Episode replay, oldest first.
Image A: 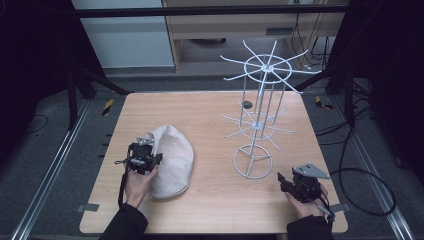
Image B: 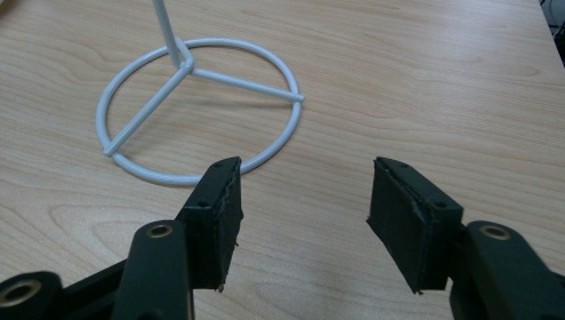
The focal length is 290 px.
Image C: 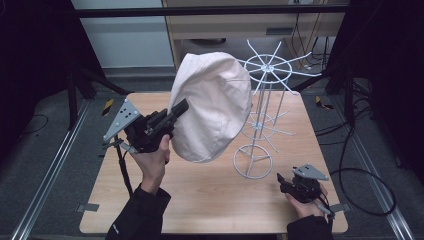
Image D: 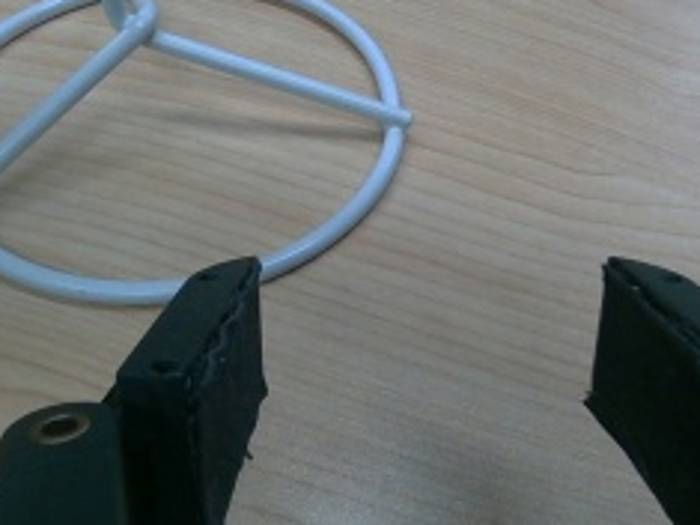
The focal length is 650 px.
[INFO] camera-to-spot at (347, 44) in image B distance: 242 mm
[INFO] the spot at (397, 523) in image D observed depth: 127 mm
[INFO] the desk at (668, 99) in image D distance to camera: 206 mm
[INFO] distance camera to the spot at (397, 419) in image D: 139 mm
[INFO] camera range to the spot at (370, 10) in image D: 227 mm
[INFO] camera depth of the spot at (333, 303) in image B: 129 mm
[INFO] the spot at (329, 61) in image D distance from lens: 209 mm
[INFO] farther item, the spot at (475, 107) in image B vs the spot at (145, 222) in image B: the spot at (475, 107) in image B
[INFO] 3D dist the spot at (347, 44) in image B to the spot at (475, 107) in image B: 108 mm
